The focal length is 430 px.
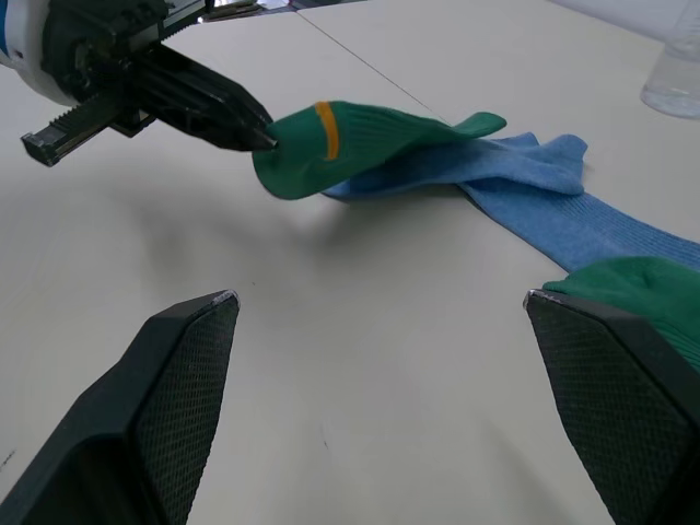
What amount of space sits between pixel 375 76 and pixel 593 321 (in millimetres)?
434

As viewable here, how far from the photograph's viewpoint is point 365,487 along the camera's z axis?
16.8cm

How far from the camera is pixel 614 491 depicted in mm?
71

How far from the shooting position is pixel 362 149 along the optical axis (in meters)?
0.234

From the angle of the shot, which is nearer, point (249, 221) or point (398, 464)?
point (398, 464)

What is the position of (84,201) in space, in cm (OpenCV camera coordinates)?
(-19.0, -4.2, 30.1)

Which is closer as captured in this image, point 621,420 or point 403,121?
point 621,420

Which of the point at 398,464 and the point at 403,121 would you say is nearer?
the point at 398,464

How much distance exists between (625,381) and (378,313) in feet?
0.550

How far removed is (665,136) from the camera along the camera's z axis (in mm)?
376

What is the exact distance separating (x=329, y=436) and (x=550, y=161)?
25.9cm

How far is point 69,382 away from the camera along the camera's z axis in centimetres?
20.2

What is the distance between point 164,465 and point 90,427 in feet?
0.044

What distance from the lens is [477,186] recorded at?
30.5 cm

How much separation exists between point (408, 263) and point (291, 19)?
19.61 inches

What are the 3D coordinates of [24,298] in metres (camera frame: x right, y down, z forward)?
(-0.185, 0.021, 0.239)

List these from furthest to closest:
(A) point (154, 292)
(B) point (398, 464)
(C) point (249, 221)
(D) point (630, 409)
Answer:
(C) point (249, 221) → (A) point (154, 292) → (B) point (398, 464) → (D) point (630, 409)

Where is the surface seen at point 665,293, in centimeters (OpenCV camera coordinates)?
(16.6, 1.7, 22.3)

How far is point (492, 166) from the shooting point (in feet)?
0.990

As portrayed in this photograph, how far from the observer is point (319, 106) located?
0.688ft

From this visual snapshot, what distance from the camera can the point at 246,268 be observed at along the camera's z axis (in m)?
0.256

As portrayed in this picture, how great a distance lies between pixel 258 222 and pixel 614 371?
0.243 metres

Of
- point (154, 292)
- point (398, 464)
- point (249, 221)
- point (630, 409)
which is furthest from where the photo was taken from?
point (249, 221)
